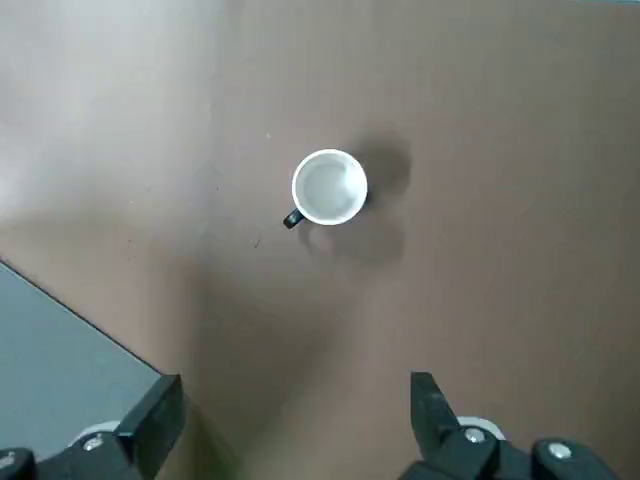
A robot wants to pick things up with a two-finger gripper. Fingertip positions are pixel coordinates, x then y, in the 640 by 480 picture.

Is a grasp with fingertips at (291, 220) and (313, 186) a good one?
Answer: Yes

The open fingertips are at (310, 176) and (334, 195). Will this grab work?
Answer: No

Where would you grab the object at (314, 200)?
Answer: [[341, 181], [362, 148]]

